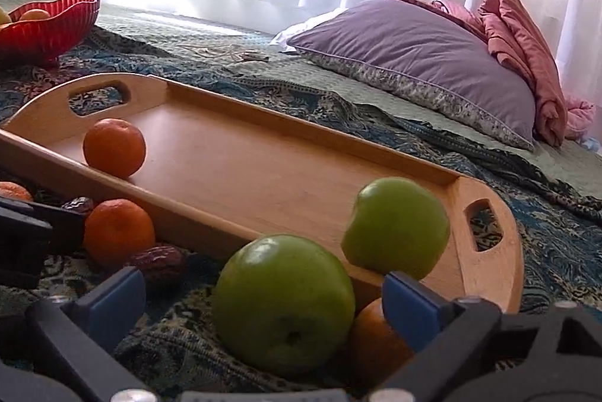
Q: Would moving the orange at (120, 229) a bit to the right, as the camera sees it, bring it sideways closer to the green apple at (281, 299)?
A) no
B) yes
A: B
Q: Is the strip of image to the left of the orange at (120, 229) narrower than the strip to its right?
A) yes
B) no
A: A
